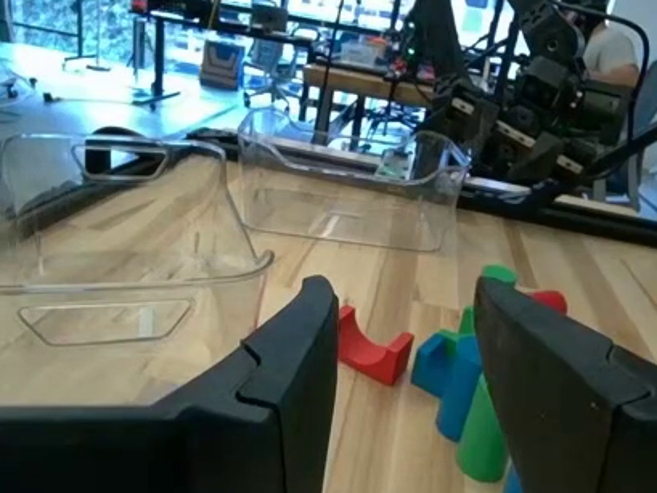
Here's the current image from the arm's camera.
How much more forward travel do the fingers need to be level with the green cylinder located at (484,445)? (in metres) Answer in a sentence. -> For the fingertips to be even with the green cylinder located at (484,445), the arm must advance 0.135m.
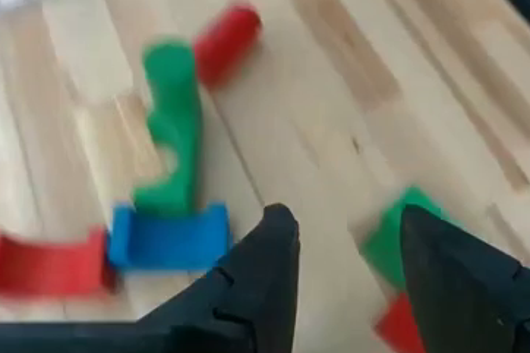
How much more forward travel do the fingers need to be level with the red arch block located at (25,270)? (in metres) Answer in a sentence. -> For the fingertips to be even with the red arch block located at (25,270), the arm must advance 0.113m.
